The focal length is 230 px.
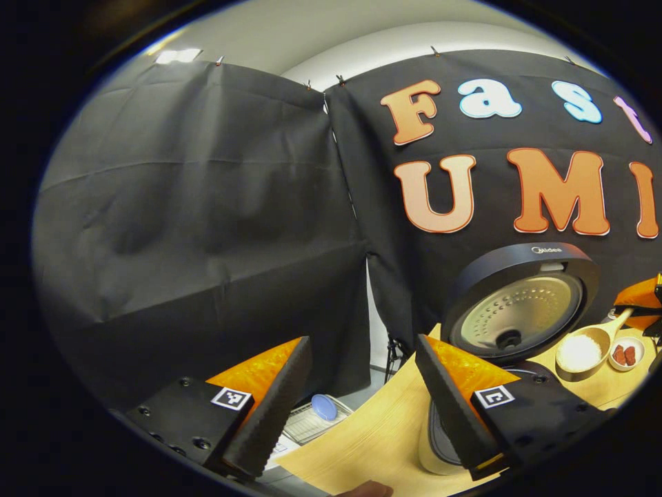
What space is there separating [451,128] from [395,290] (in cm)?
90.8

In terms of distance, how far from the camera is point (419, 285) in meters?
0.989

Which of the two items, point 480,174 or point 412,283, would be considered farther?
point 412,283

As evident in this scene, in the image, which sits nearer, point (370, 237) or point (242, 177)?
point (242, 177)

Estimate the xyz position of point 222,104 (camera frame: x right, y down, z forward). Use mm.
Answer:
(-400, -558, 540)

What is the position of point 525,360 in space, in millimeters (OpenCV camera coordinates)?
(337, 232, 225)

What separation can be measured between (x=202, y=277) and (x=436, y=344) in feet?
1.815

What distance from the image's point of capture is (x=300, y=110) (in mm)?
855

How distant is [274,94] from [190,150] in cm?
53.1

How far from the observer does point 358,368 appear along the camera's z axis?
1.229 m

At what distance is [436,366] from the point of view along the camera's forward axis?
0.093 m

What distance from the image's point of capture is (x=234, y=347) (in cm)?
55.8

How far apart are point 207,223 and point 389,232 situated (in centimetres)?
78.0

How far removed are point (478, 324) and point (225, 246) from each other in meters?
0.613

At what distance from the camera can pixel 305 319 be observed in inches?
31.59

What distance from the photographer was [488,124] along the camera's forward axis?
1.640 ft

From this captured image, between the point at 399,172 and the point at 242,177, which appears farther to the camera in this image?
the point at 399,172

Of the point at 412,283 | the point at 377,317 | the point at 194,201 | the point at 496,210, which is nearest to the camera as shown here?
the point at 194,201

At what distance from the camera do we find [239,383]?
81mm

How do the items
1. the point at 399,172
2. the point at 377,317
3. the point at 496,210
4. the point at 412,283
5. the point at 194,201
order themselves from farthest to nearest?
the point at 377,317 > the point at 412,283 > the point at 399,172 > the point at 496,210 > the point at 194,201

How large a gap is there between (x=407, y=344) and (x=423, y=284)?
0.497 metres

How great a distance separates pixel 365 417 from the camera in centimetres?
36.3

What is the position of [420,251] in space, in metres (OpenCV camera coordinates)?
(0.388, 0.015, 0.905)
